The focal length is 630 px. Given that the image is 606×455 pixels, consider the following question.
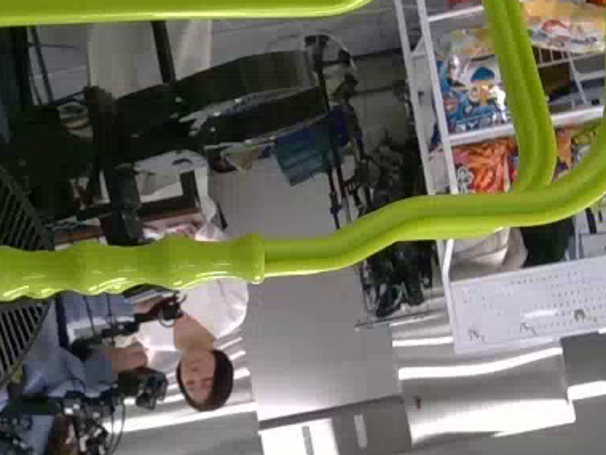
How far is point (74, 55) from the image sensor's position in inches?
113.04

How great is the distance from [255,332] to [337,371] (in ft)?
1.917

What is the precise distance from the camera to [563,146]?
1.651 meters

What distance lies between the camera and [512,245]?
334.8 centimetres

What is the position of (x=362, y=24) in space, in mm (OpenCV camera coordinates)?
(294, -1024, 3313)

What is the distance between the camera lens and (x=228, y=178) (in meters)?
4.651

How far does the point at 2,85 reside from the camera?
1140mm

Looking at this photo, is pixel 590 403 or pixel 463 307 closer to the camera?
pixel 463 307

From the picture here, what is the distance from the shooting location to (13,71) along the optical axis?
3.843ft

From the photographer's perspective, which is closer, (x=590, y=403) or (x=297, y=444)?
(x=297, y=444)

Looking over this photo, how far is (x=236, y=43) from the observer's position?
10.419ft

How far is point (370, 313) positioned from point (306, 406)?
0.983 meters

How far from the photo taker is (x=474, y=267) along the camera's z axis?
337.7 centimetres

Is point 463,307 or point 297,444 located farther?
point 297,444

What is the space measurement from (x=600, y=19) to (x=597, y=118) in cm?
22.5

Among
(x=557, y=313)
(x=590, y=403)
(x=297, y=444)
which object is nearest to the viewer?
(x=557, y=313)

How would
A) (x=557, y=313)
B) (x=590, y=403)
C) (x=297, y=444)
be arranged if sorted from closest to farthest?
1. (x=557, y=313)
2. (x=297, y=444)
3. (x=590, y=403)

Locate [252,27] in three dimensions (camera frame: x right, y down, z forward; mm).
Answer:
(-244, -937, 3023)

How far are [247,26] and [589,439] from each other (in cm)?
349.6

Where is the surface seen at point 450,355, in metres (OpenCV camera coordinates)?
(0.874, 0.768, 3.802)

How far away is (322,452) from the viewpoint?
3.765m

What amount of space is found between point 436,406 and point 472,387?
0.246 metres

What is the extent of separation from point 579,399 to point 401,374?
224.4 centimetres
